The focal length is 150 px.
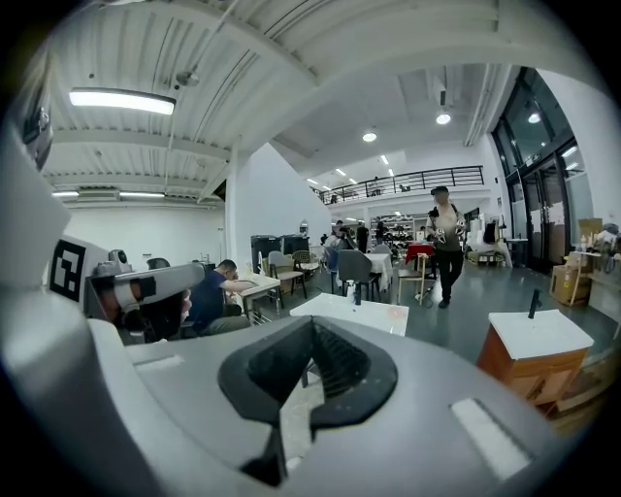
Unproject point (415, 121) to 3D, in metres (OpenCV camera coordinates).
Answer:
(3.945, -4.775, 4.009)

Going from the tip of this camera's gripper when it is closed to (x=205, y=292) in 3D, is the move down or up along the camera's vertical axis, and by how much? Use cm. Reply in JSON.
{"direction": "down", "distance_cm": 39.3}

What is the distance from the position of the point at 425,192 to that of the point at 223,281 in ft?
22.81

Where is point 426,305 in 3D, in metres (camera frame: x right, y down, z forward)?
(1.556, 0.851, 1.661)

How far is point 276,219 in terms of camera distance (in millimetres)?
3525

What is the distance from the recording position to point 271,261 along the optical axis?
2222 mm

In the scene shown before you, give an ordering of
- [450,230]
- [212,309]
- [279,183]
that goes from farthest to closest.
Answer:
[279,183] > [450,230] > [212,309]

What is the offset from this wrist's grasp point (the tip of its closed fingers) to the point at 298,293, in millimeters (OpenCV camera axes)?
(-278, 821, 2399)

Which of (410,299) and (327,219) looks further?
(327,219)

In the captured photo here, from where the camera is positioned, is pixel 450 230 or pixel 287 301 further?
pixel 287 301

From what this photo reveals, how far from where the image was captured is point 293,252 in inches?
111.48

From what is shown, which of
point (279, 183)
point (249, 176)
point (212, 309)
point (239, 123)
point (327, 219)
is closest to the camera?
point (212, 309)

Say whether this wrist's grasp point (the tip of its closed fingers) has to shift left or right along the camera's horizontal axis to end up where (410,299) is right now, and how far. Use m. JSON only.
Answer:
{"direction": "right", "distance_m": 1.471}

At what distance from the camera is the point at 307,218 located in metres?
4.58

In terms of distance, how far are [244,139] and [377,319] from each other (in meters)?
2.71

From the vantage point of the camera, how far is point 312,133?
5.65 m

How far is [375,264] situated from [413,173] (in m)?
5.79

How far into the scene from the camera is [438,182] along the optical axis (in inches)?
183.58

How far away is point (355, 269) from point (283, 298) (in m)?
1.41

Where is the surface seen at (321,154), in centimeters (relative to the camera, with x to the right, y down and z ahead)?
(37.7, -474.1, 706.7)

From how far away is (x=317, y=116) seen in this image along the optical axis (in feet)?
15.30

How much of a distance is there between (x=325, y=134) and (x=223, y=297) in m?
7.12

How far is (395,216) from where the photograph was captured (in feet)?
19.29

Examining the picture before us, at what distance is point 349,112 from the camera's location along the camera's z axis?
426.5cm

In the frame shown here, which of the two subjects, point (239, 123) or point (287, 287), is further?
point (287, 287)

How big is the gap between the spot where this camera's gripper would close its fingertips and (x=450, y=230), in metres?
2.06

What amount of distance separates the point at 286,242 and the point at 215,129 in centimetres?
246.7
